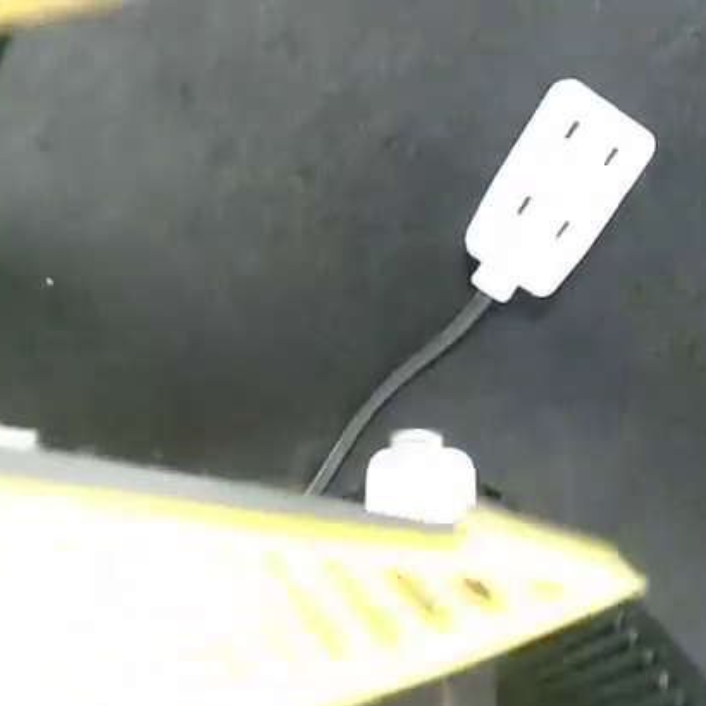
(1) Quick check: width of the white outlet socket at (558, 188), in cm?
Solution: 3 cm.
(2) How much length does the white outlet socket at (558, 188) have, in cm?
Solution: 6 cm.
